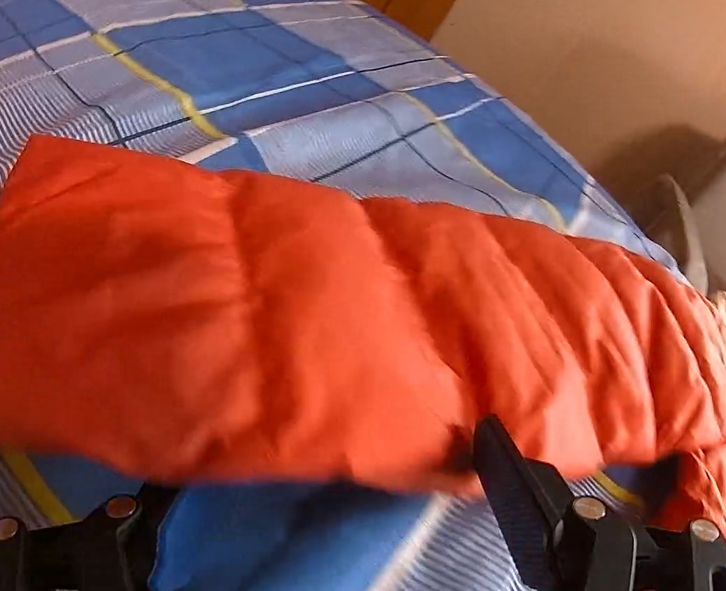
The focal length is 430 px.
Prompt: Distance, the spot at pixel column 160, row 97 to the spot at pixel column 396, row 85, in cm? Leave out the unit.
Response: 19.7

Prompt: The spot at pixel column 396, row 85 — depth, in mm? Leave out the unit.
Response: 336

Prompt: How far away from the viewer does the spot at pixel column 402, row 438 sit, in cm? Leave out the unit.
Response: 10.8

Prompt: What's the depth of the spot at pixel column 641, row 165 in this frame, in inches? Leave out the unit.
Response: 43.4

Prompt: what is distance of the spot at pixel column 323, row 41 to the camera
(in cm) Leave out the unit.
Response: 34.8

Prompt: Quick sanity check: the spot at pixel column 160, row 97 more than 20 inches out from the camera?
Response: no

